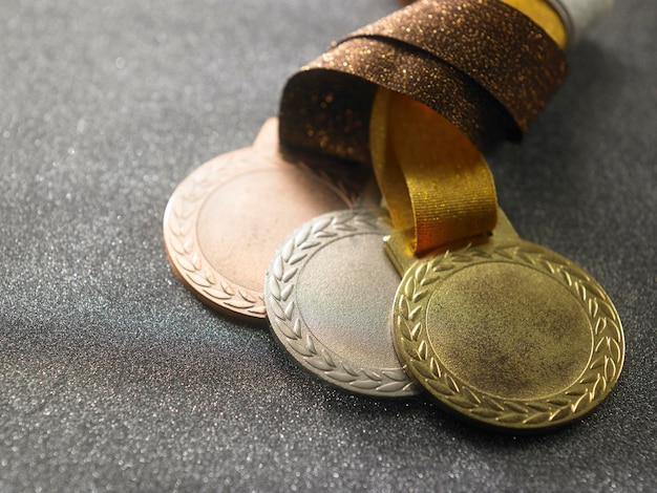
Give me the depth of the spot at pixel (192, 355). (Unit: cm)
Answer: 23.7 cm
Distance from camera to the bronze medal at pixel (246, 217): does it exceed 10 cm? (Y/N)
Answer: Y
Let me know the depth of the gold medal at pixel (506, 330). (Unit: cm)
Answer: 23.2 cm
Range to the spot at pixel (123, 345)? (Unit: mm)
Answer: 237 mm
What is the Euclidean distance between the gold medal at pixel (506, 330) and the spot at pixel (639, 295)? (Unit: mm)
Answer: 45 mm
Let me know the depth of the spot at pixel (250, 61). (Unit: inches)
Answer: 12.3 in
